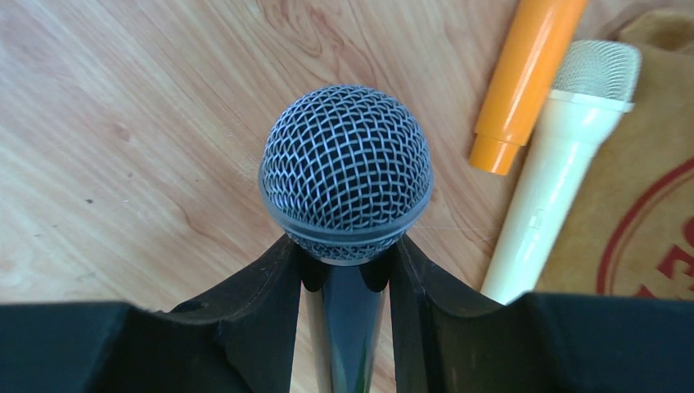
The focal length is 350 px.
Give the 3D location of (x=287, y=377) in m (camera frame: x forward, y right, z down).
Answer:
(0.109, -0.017, 0.057)

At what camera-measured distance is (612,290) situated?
0.206 meters

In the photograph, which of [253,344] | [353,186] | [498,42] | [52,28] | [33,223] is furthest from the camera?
[498,42]

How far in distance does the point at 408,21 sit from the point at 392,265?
5.59 inches

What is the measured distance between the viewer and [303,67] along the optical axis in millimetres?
185

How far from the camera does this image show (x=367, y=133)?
9.5 centimetres

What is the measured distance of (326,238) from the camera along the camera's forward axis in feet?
0.317

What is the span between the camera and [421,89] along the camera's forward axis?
0.207 metres

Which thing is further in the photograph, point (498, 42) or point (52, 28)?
point (498, 42)

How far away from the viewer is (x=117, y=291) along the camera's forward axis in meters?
0.197

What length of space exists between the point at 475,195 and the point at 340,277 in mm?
157

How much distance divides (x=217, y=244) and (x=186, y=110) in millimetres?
77

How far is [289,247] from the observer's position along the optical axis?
0.117 m

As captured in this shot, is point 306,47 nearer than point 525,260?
Yes

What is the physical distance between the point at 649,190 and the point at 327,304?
0.638 ft

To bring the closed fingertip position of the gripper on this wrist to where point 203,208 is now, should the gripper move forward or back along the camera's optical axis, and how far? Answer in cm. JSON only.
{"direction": "forward", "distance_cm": 4.5}

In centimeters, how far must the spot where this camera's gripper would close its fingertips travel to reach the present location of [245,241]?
7.9

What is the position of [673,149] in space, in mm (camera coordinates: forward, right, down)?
(185, 176, -24)

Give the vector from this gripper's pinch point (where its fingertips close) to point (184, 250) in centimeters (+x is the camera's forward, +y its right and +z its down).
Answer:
(5.0, -8.5, 1.4)

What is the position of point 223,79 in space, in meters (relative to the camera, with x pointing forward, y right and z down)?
(0.176, -0.060, -0.058)

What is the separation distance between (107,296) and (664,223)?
0.310 meters

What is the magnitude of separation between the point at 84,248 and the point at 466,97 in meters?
0.233

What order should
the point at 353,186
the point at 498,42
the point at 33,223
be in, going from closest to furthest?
the point at 353,186
the point at 33,223
the point at 498,42

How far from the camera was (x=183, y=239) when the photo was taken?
197 millimetres

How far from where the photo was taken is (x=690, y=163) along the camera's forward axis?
179 mm

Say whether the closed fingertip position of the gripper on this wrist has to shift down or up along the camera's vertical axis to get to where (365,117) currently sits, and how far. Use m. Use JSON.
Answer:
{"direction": "up", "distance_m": 0.039}

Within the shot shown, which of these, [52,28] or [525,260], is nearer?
[52,28]
